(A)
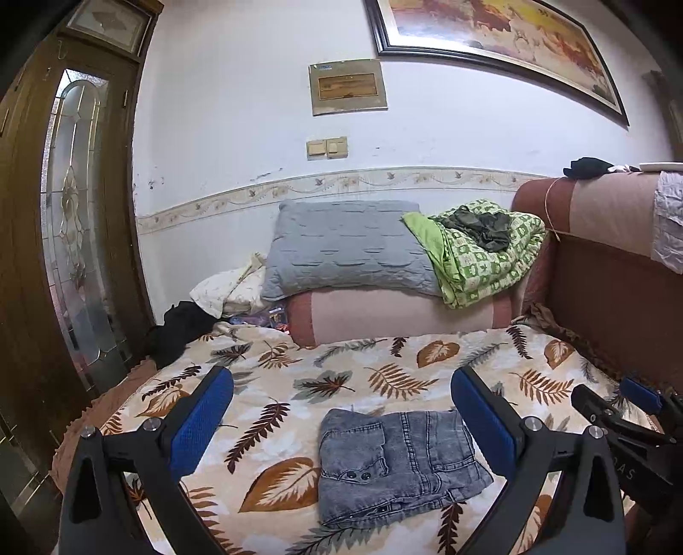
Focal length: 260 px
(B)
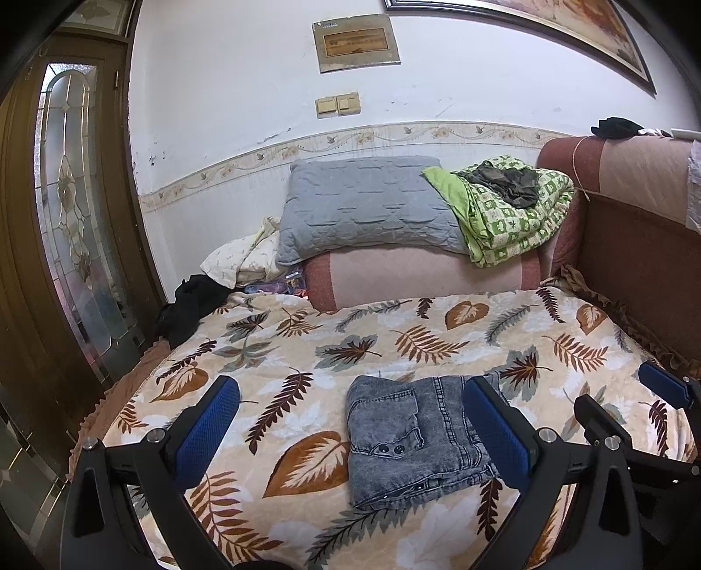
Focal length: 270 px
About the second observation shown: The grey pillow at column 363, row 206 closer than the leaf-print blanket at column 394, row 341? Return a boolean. False
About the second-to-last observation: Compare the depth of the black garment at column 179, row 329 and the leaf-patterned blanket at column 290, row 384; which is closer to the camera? The leaf-patterned blanket.
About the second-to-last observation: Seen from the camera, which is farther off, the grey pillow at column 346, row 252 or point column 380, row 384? The grey pillow at column 346, row 252.
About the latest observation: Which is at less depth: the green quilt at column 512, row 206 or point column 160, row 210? The green quilt at column 512, row 206.
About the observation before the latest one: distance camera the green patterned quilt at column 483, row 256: 0.711 m.
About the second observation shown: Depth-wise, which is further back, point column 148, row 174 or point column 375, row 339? Point column 148, row 174.
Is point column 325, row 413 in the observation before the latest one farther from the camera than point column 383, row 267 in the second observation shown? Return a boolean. False
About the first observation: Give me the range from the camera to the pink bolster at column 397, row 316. 0.838 m.
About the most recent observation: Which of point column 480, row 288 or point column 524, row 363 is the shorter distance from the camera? Point column 524, row 363.
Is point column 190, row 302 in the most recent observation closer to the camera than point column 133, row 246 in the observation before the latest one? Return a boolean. True
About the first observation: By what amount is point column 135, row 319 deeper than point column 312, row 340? 0.176 m.
